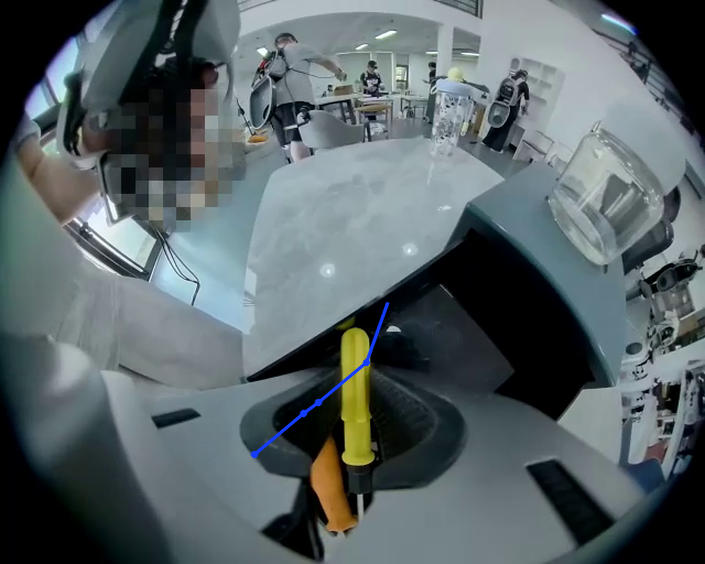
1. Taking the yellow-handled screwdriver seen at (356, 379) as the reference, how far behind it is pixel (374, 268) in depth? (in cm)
14.4
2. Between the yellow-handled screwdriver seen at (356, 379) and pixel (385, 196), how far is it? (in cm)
33.0
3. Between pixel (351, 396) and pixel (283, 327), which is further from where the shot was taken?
pixel (283, 327)
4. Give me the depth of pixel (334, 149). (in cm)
44.7
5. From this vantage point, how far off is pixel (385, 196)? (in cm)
31.7
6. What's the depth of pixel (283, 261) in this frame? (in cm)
26.8
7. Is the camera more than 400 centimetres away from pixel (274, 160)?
nope
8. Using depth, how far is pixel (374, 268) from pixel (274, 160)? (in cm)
331.7
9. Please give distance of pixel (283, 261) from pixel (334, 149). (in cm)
43.3
